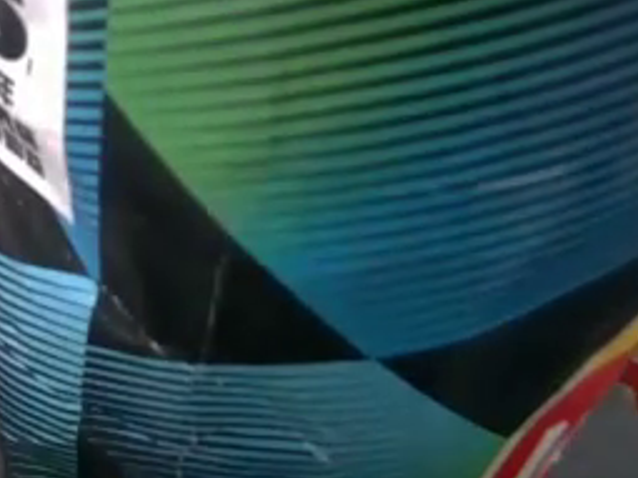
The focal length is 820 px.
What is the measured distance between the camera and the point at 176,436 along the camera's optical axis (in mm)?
60

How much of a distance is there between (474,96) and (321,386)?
2.2cm

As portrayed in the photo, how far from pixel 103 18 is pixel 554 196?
1.04 inches

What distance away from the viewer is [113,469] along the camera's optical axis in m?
0.062

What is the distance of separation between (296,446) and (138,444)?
1.2 centimetres

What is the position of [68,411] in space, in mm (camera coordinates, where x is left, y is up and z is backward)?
(19, -13, -60)

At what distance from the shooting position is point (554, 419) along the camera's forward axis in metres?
0.064

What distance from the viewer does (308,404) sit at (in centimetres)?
5.7

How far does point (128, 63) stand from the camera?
0.141 feet

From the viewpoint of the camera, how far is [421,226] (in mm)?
48

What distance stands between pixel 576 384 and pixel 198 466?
0.027 meters

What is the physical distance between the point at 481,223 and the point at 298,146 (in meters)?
0.011

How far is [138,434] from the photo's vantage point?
0.196 feet

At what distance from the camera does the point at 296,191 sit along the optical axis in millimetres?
47

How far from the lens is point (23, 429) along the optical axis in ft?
0.209

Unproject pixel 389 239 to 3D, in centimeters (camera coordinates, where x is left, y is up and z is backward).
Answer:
(-0.4, 0.0, -4.9)

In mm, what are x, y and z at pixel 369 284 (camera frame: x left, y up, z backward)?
(-3, -3, -51)
